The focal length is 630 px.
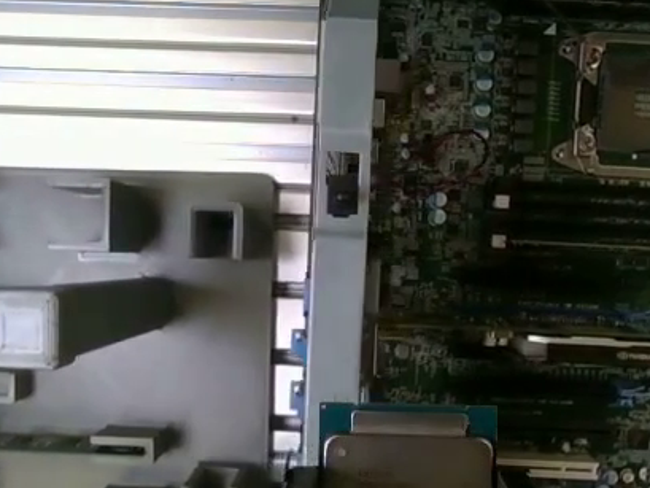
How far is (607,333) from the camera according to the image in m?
0.270

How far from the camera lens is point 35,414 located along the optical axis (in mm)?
371

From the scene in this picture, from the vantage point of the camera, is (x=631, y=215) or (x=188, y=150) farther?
(x=188, y=150)

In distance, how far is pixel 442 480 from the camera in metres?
0.151

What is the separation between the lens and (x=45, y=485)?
0.370m

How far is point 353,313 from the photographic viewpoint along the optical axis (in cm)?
19.3

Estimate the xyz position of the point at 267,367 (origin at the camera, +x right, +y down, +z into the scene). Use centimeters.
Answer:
(-3.3, 7.3, 36.5)

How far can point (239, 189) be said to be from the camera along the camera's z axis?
1.208 feet

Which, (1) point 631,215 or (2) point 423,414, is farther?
(1) point 631,215

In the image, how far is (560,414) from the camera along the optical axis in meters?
0.335

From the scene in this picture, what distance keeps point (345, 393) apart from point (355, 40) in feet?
0.354

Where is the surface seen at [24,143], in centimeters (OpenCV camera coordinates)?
(-17.6, -5.8, 38.2)

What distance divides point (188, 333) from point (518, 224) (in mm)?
196

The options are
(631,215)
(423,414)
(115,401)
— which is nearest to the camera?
(423,414)

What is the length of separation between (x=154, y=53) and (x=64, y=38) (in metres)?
0.054

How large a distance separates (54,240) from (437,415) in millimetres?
288

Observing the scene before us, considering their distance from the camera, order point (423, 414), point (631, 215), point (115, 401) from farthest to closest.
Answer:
point (115, 401), point (631, 215), point (423, 414)

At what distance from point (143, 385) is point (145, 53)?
19.3 cm

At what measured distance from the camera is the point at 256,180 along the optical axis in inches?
14.49

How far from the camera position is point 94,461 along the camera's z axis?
36.7 centimetres

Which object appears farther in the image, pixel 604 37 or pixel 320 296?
pixel 604 37

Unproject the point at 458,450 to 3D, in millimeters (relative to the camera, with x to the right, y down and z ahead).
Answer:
(33, 52, 151)

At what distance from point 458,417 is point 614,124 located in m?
0.242
